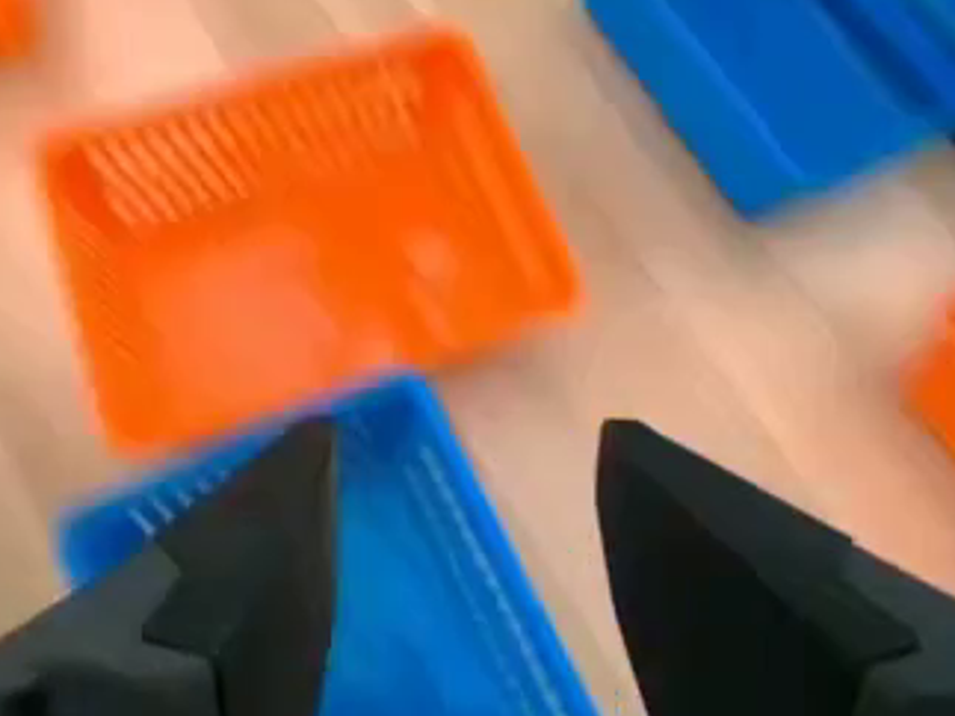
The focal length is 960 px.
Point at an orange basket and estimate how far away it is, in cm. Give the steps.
Pixel: (308, 235)
Opposite edges: (73, 306), (525, 165)
Size in the image = sqrt((525 - 73)^2 + (306 - 165)^2) = 473 px
True size: about 16.2 cm
Distance = focal length * true size / size in the image = 960 * 16.2 / 473 = 32.9 cm
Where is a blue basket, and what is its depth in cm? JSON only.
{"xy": [802, 25], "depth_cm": 40.3}
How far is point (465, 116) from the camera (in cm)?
34.8
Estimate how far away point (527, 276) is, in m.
0.350
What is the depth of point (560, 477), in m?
0.330
